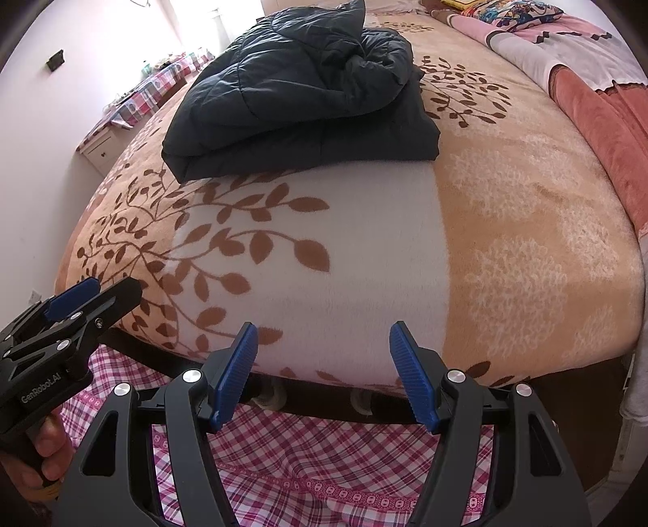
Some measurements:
Is the point at <278, 199> in front of the jacket at <300, 97>, as seen from the camera? Return JSON.
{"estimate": false}
the point at <495, 350> vs the point at <216, 139>, which is further away
Return JSON.
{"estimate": "point at <216, 139>"}
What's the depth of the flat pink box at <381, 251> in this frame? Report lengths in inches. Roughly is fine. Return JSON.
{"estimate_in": null}
